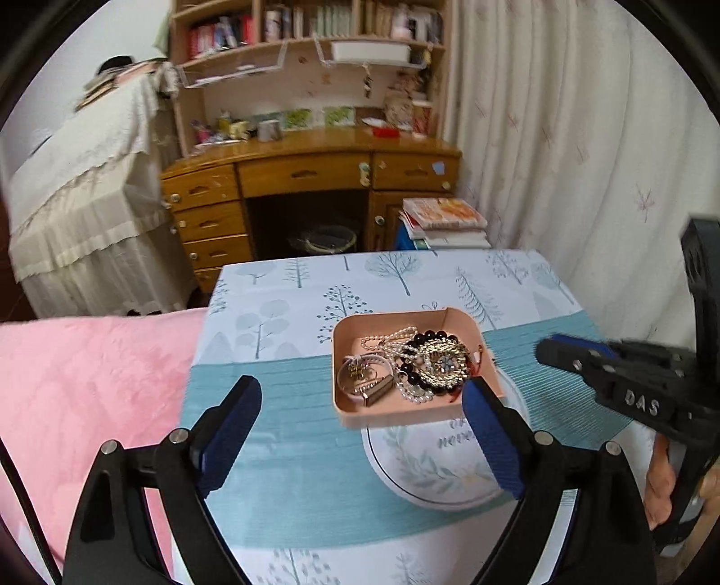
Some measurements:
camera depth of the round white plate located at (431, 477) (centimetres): 23
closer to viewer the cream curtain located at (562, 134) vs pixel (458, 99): cream curtain located at (562, 134)
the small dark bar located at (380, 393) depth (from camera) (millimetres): 293
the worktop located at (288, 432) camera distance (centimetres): 27
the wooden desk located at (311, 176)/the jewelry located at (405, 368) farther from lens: wooden desk
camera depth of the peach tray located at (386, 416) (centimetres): 25
